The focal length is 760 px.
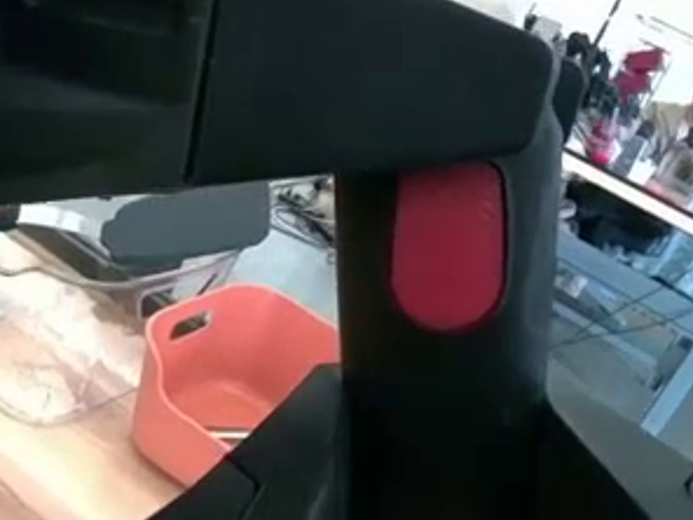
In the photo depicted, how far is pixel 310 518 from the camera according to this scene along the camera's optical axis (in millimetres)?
64

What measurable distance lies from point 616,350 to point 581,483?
11.307 feet

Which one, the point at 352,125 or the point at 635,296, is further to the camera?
the point at 635,296

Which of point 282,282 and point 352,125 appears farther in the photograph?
point 282,282

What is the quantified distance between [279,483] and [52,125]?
46mm

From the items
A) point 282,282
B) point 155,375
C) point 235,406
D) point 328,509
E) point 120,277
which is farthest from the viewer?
point 282,282

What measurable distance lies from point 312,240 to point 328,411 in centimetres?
335.3

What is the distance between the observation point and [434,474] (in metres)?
0.090

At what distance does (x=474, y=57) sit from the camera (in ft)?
0.261

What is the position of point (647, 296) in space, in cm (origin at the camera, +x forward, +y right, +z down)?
(302.1, 120.4, 14.6)

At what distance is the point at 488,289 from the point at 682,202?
3.137 metres

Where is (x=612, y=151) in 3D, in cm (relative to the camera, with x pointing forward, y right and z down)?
(301.8, 105.8, -43.2)

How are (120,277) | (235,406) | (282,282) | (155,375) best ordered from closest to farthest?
(155,375) → (235,406) → (120,277) → (282,282)

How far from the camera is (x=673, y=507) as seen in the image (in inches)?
2.57

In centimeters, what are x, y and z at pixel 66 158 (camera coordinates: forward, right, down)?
(8.5, -3.1, -1.1)

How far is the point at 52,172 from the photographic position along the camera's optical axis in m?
0.085

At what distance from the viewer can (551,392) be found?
95 millimetres

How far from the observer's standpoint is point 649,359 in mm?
3209

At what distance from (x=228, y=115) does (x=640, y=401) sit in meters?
3.359

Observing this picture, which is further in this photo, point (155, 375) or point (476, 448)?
point (155, 375)

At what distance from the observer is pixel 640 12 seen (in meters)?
3.562

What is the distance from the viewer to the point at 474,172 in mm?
83
